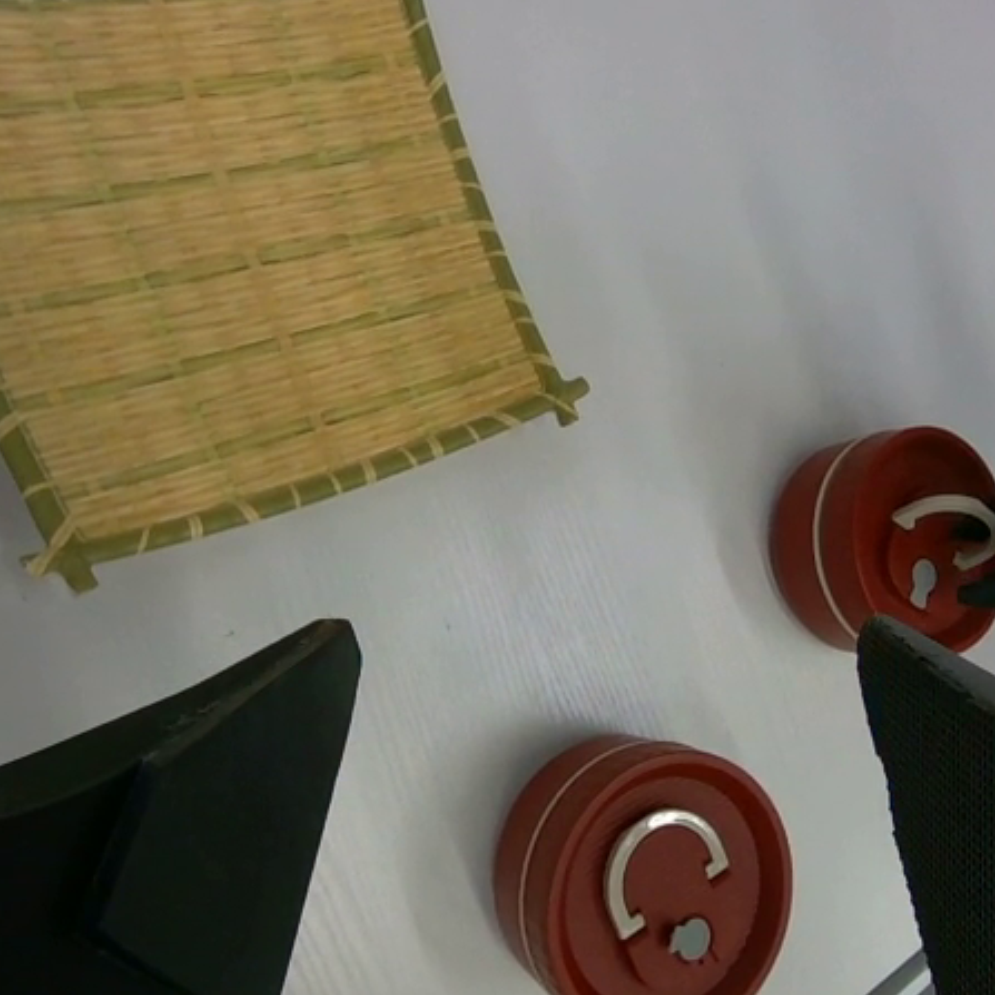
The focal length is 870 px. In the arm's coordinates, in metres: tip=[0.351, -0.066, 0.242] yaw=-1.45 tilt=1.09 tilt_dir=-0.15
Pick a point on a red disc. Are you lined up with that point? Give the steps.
Red disc: at (659, 956)
Spot straight below the gripper: (344, 653)
Offset right in the picture ≈ 0.117 m
Offset up in the picture ≈ -0.118 m
Picture right, in the arm's axes = (cos(yaw), sin(yaw)) = (cos(-1.45), sin(-1.45)) = (0.121, -0.993)
Picture up, in the arm's axes = (-sin(yaw), cos(yaw)) = (0.993, 0.121)
Move = offset right × picture right + offset up × picture up = 0.117 × (0.121, -0.993) + (-0.118) × (0.993, 0.121) = (-0.103, -0.130) m
Target = tip + move = (0.351, -0.066) + (-0.103, -0.130) = (0.248, -0.196) m
Distance to move = √((-0.103)² + (-0.130)²) = 0.166 m
Lined up (within 0.02 m)? 0.166 ≥ 0.02, so no
